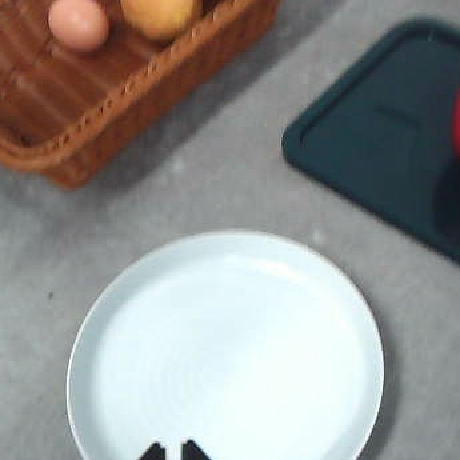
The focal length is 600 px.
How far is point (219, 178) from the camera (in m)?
0.444
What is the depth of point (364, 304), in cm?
35.1
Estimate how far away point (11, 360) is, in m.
0.411
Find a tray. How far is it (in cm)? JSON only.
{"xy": [371, 139], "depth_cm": 42.2}
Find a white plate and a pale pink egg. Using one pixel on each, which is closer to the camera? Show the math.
White plate: pixel (232, 342), depth ≈ 37.4 cm
Pale pink egg: pixel (78, 22), depth ≈ 49.3 cm
Compare the depths: 37.4 < 49.3
Closer: white plate
